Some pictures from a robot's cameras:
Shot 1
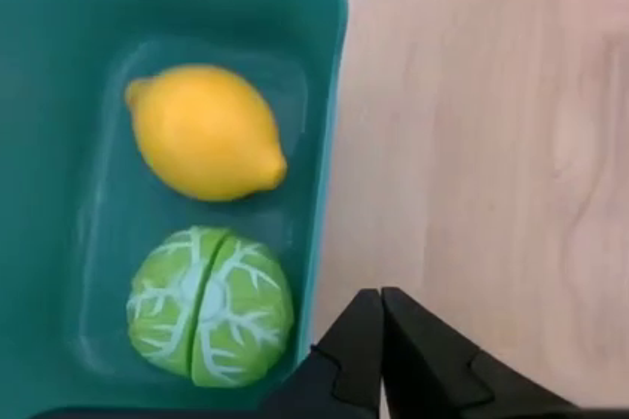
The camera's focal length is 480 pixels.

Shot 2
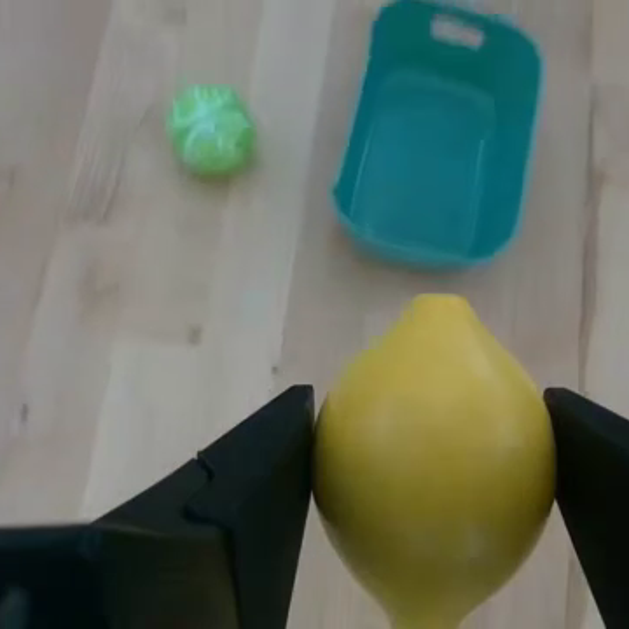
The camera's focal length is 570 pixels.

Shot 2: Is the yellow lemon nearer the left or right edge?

Right

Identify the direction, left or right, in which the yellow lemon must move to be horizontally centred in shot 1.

Right

